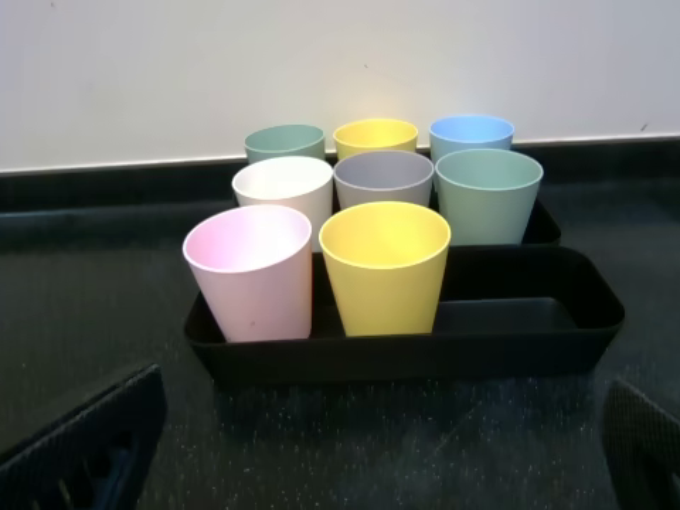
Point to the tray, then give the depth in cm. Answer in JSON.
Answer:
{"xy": [537, 306], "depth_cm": 33.2}

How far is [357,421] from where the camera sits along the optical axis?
267 millimetres

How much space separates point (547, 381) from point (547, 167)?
0.963 feet

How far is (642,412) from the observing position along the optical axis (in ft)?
0.243

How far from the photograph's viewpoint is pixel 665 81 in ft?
1.475

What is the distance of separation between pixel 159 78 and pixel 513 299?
1.351 feet

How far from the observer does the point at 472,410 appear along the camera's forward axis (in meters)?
0.266

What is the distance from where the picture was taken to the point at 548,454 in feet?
0.778

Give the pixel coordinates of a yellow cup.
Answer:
(386,265)

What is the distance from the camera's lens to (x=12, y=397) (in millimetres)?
308

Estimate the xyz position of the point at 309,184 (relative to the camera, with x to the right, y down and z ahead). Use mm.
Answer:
(-24, -56, 366)

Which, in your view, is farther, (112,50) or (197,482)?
(112,50)

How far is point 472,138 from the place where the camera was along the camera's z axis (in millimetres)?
452

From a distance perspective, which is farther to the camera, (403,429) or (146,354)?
(146,354)

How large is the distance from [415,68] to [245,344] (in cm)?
33.1

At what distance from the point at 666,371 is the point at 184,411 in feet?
0.981

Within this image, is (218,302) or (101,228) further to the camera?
(101,228)

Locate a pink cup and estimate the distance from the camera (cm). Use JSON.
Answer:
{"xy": [251, 274], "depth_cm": 25.2}

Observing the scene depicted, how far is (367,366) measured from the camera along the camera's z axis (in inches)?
10.94

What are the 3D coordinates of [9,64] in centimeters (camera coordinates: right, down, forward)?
(-34.1, -19.7, 48.5)
